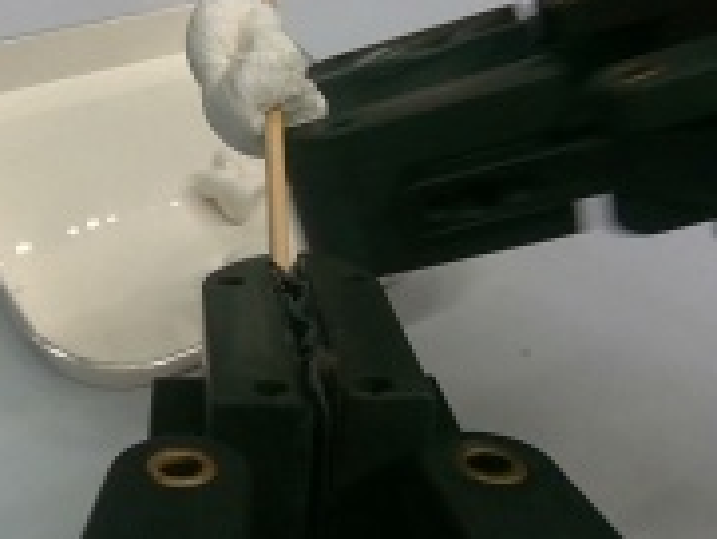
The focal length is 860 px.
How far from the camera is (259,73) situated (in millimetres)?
105

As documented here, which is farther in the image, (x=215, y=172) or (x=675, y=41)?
(x=215, y=172)

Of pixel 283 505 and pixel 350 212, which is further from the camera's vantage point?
pixel 350 212

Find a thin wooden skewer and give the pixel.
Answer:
(275,192)

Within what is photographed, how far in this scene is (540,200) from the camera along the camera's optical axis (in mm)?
120

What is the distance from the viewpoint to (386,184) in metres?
0.12

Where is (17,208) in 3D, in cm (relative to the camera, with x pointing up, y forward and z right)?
(2.0, 26.0, -10.8)

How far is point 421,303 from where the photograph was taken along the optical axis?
0.28m

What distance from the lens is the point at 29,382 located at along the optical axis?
21.9cm

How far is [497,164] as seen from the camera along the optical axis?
0.385ft

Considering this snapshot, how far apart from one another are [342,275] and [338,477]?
3.4 centimetres

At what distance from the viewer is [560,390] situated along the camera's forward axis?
26.9 centimetres

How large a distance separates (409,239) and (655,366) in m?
0.19

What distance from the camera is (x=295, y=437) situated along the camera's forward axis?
0.252 feet

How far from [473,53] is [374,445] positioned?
8.2 centimetres

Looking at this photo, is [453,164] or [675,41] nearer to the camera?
[453,164]

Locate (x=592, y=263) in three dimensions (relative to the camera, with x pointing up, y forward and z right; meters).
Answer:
(0.002, 0.315, 0.078)
